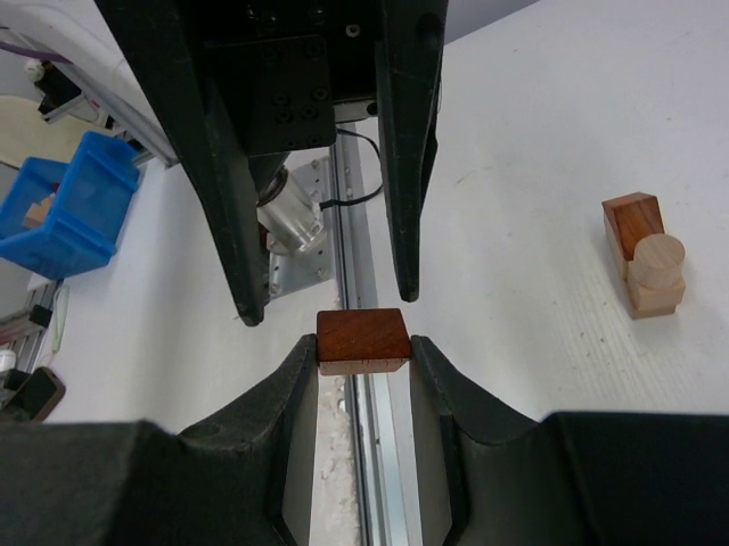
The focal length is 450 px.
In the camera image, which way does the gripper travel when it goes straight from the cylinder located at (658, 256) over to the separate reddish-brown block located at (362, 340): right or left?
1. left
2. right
1. left
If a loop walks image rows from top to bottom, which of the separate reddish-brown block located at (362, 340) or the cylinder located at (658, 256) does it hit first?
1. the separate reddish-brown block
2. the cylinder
2. the cylinder
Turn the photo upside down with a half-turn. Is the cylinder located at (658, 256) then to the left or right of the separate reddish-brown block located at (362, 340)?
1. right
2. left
2. left
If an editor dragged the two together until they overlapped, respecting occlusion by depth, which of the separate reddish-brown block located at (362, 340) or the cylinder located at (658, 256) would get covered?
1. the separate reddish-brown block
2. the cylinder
2. the cylinder
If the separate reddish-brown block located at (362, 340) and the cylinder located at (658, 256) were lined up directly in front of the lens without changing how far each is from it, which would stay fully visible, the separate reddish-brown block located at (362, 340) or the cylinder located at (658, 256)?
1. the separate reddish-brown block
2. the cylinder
1. the separate reddish-brown block
